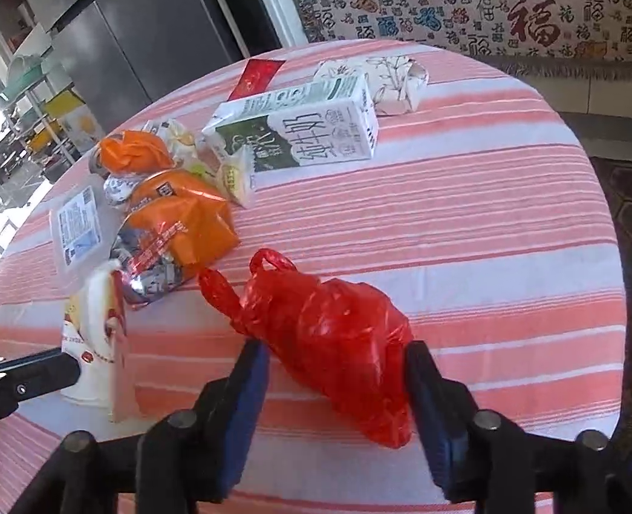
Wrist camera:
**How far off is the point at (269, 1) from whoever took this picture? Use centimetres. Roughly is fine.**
64

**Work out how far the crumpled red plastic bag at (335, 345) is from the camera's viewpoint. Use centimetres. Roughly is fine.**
11

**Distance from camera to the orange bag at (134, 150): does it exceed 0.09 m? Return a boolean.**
true

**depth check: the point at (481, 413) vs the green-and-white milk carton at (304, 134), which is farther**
green-and-white milk carton at (304, 134)

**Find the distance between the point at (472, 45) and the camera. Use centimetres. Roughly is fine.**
62

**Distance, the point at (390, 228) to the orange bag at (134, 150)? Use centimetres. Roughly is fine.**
16

